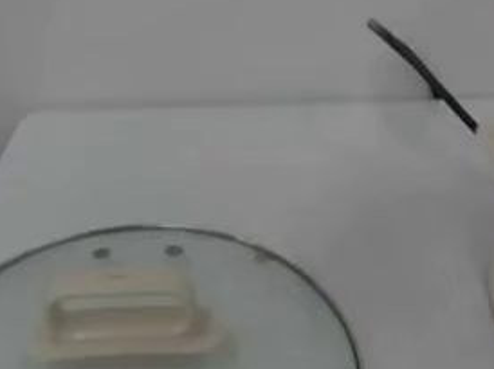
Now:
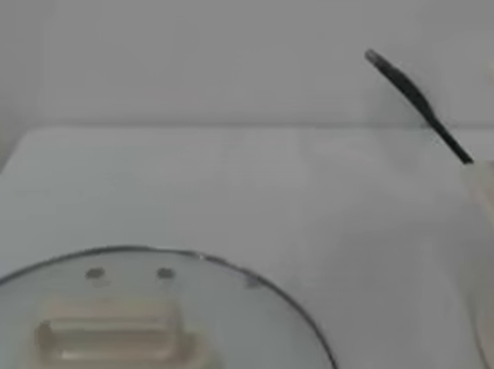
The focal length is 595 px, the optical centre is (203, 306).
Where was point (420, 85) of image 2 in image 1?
[422, 55]
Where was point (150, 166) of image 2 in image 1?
[151, 147]
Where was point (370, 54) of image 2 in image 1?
[372, 23]
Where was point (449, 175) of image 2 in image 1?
[458, 145]
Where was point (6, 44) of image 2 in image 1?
[0, 27]
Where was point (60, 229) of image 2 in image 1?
[63, 212]
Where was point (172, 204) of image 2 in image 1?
[175, 183]
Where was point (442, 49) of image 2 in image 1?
[443, 18]
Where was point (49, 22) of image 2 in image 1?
[43, 3]
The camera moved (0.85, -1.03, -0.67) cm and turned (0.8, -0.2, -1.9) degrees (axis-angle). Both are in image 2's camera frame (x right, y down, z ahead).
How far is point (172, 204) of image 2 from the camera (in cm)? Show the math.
Match in image 1: (175, 183)
Lens distortion: small
Without the rotation = (175, 183) rotated by (-0.8, 0.2, 1.9) degrees = (181, 191)
Disparity in y = 191 - 204 = -13 px
Pixels from centre = 191 - 306 = -115 px
Depth = (focal length × move down - pixels from centre × move ahead) / disparity = (595 × (-1.03) - (-115) × (-0.67)) / (-13) = (-612.85 - 77.05) / (-13) = -689.9 / (-13) = 53.1 cm
